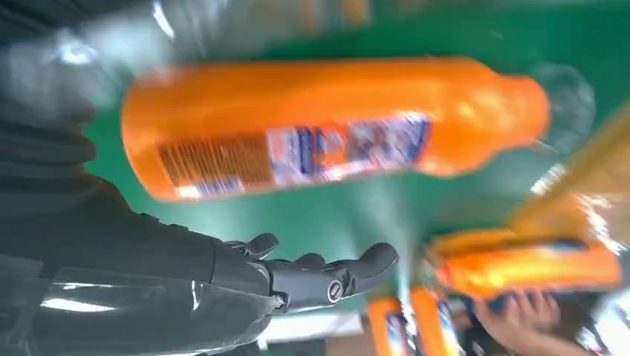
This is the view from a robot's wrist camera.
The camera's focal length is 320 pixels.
* **point (460,118) camera distance:** 229 mm.
